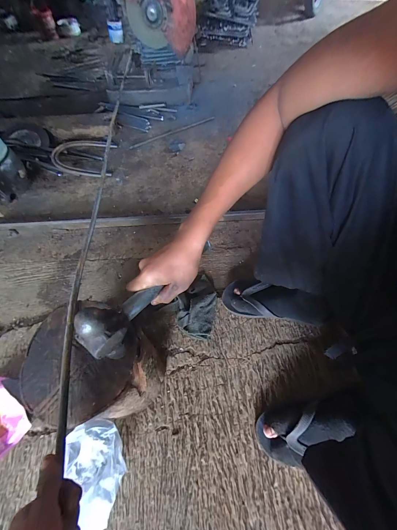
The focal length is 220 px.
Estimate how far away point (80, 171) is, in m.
0.928
